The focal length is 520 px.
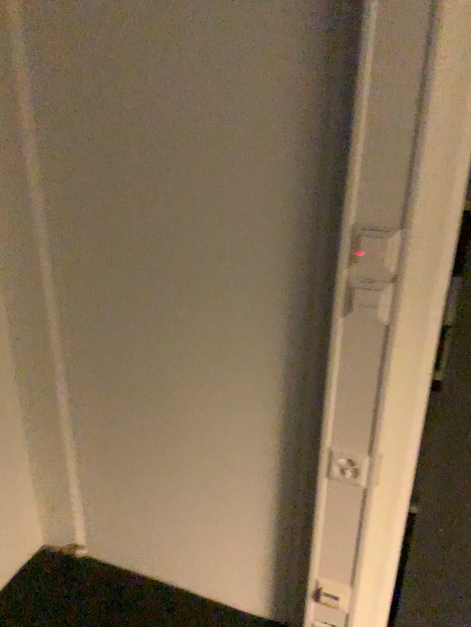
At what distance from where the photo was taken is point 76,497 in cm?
166

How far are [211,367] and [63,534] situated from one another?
89cm

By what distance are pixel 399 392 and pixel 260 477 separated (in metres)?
0.46

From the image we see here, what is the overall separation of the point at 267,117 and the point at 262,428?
742 mm

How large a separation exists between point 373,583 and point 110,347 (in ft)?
3.02

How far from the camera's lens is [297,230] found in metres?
1.12

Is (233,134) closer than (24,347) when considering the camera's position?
Yes

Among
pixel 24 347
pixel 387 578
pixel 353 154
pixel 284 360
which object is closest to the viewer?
pixel 353 154

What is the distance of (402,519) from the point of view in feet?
4.33

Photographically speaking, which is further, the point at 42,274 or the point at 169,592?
the point at 169,592

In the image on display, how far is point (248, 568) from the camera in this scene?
4.96 feet

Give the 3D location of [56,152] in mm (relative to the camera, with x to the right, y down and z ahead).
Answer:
(-425, -370, 1248)

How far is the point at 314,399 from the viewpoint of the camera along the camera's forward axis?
1.21m

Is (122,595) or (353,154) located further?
(122,595)

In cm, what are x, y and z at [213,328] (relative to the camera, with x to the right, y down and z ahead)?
(-5, 5, 127)

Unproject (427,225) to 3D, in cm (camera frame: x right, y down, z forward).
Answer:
(36, -15, 99)

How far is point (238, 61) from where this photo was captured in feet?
3.40

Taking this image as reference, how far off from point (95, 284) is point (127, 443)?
0.48 meters

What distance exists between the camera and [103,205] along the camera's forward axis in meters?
1.25

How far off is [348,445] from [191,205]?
0.64m

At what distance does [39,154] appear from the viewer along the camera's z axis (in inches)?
49.8

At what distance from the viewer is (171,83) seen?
110 centimetres

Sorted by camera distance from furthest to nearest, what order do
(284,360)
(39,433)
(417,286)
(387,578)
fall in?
(39,433) > (387,578) > (284,360) > (417,286)
